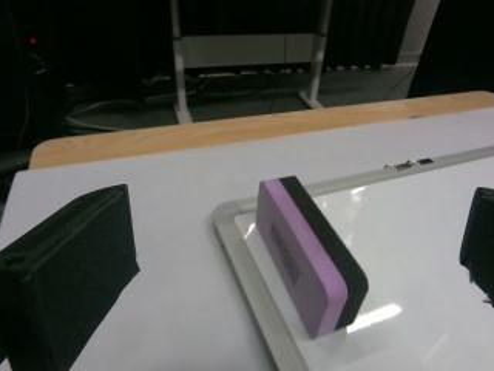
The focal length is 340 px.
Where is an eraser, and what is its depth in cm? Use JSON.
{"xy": [321, 272], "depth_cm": 18.8}
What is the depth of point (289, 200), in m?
0.234
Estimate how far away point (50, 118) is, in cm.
131.8
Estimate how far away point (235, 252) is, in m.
0.257
